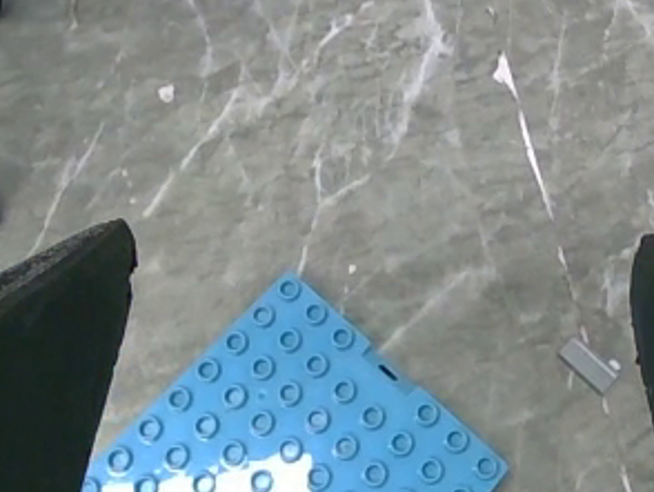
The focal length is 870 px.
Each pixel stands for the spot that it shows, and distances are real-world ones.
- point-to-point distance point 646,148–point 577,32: 8 centimetres
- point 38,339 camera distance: 12 centimetres
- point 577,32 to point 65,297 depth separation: 33 centimetres
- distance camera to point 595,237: 42 centimetres
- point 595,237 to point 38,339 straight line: 34 centimetres
